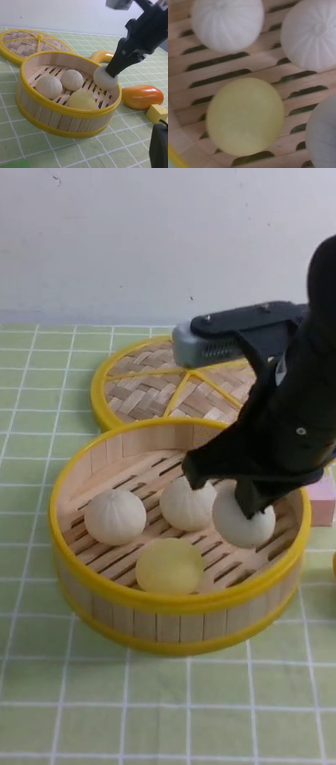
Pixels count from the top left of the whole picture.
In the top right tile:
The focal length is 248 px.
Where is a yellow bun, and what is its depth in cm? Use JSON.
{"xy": [245, 115], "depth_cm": 16.8}
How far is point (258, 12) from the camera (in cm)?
17.1
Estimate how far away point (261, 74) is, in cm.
20.0
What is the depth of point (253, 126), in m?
0.17
